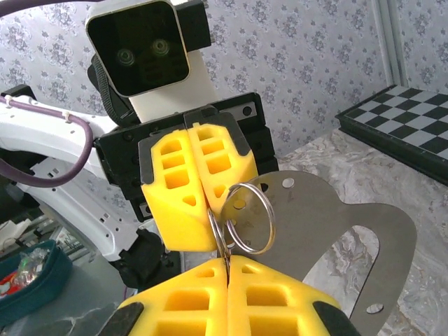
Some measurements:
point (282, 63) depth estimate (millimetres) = 723
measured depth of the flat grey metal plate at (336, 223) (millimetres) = 128
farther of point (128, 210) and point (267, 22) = point (128, 210)
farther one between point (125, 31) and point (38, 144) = point (38, 144)
